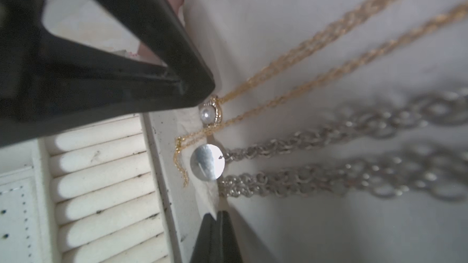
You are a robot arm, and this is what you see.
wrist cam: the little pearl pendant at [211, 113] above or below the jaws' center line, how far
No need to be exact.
Up 4 centimeters.
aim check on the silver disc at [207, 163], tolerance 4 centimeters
Yes.
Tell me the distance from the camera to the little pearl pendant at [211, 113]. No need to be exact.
10 centimeters.
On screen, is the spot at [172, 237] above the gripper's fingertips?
No.
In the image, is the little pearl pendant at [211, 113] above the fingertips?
Yes.
